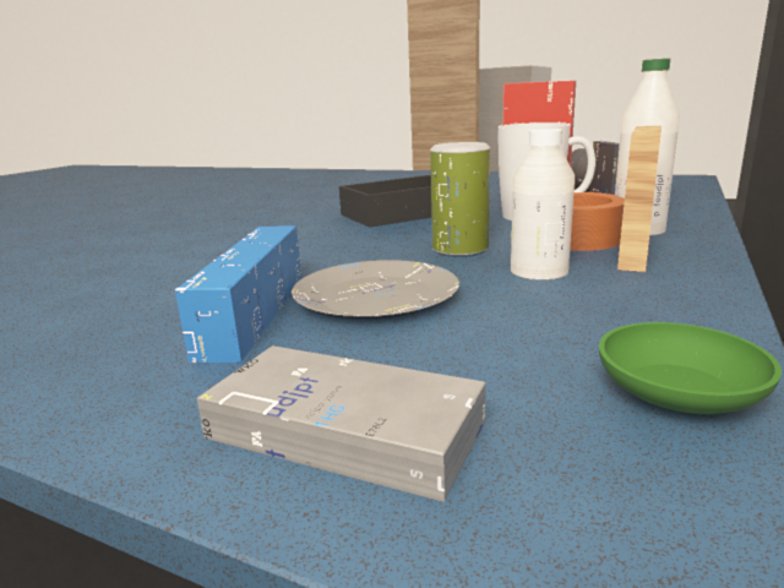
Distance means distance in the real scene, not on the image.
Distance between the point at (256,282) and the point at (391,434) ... 22.0 centimeters
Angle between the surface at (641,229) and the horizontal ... 90°
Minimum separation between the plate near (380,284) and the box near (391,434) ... 9.3 centimeters
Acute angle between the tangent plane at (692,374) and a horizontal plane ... 1°
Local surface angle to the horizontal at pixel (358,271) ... 22°
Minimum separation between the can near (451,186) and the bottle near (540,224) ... 5.2 centimeters
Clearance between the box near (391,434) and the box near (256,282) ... 4.4 centimeters
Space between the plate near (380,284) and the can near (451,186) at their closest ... 6.4 centimeters
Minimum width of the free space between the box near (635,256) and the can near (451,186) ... 14.3 centimeters
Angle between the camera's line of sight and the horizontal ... 20°
